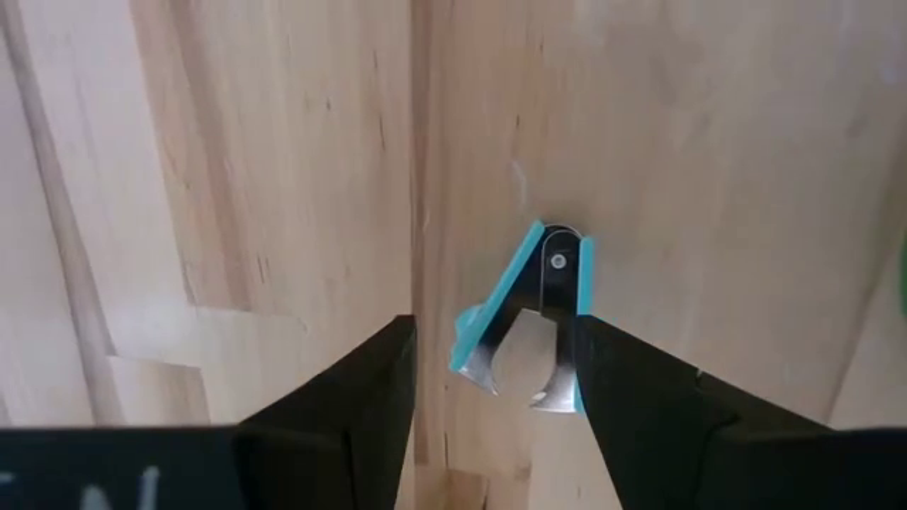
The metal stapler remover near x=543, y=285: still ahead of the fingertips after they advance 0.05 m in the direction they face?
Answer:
no
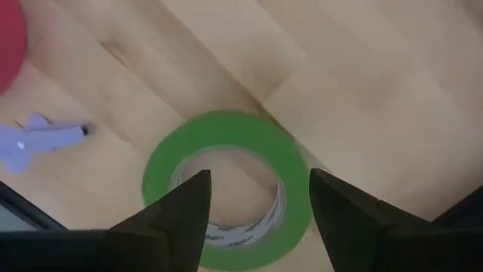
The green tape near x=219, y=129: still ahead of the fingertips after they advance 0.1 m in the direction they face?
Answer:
no
